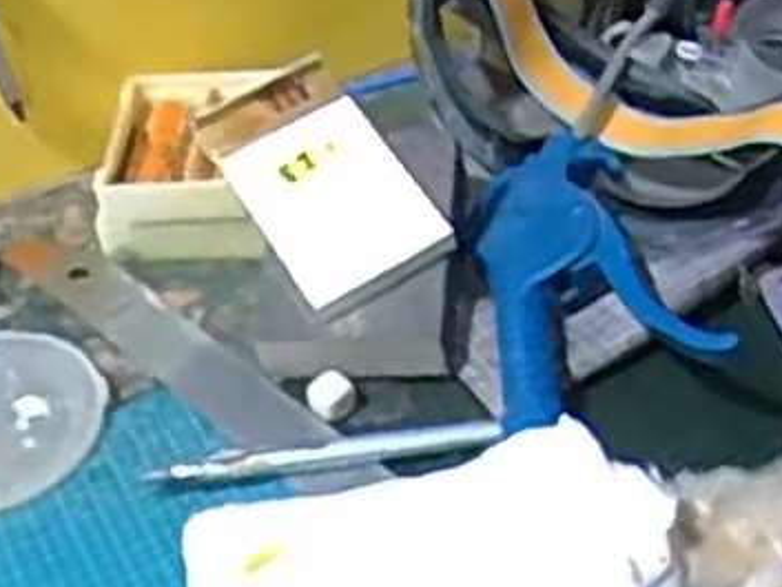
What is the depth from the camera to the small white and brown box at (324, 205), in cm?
53.0
